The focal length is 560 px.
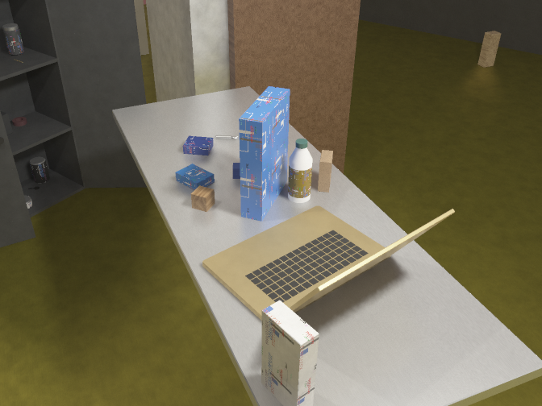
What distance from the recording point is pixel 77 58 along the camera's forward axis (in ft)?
7.55

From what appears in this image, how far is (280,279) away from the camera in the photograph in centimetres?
120.2

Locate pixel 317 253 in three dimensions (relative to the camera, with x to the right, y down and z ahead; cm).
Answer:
(10.4, 11.4, 127.6)

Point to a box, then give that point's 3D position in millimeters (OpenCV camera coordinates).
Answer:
[288,355], at (27, 238, 878)

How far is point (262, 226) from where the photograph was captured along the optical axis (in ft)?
4.52

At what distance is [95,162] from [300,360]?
1.97m

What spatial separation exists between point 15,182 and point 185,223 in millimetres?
1126

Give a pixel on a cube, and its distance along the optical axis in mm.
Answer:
(202,198), 1406 mm

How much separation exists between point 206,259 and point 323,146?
138.6 cm

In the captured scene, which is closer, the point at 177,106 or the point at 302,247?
the point at 302,247

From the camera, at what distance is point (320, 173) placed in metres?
1.48

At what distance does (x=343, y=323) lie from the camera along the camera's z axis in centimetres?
111.8

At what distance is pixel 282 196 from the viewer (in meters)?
1.49

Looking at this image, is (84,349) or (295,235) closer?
(295,235)

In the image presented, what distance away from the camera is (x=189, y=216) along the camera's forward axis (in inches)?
55.49

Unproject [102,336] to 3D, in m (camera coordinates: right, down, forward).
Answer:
(-0.572, 0.455, 1.895)

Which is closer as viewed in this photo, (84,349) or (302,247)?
(302,247)

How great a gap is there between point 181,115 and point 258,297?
3.035 ft

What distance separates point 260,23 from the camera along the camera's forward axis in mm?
2095
